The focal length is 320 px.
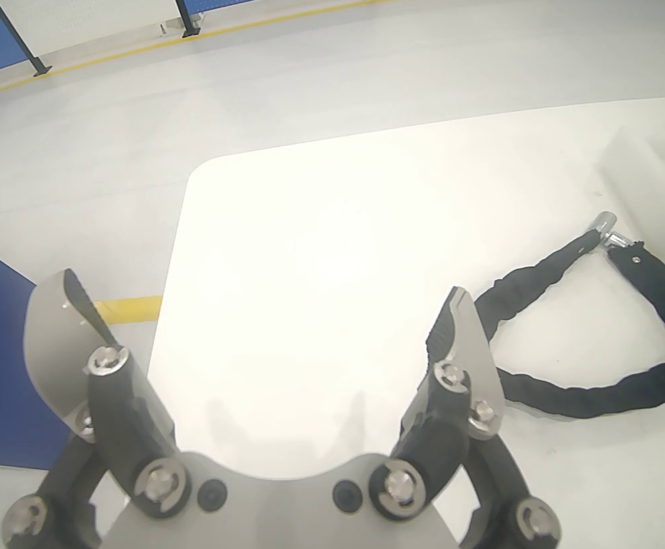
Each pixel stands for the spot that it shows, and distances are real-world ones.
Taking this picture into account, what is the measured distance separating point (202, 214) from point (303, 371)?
0.262 meters

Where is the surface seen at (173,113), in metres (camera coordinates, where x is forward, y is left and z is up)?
(1.815, 0.965, 0.994)

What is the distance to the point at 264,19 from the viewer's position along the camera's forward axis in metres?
2.475

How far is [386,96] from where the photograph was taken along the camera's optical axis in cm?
175.8

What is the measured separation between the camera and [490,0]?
234.5cm

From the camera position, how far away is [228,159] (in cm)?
48.4

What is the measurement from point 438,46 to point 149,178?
1.893m

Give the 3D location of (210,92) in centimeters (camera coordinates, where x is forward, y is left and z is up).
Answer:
(191.4, 76.6, 116.5)

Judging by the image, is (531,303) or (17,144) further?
(17,144)

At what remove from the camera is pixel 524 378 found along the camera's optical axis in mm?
280

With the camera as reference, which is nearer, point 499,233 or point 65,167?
point 499,233

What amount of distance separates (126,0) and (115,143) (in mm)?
1493

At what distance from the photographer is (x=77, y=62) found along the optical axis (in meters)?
2.440

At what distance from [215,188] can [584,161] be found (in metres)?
0.491

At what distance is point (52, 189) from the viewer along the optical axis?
1.515 meters

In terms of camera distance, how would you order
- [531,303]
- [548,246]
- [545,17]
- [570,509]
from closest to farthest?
1. [570,509]
2. [531,303]
3. [548,246]
4. [545,17]

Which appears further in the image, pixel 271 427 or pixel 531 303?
pixel 531 303

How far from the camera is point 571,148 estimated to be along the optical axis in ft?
1.479

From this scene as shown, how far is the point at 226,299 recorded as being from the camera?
35.2 centimetres

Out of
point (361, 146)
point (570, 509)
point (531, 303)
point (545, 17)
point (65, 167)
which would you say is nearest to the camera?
point (570, 509)

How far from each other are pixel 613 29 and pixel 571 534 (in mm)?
3033

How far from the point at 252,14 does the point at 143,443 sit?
335.3 cm

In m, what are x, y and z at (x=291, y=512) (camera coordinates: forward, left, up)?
(0.057, 0.007, -0.044)
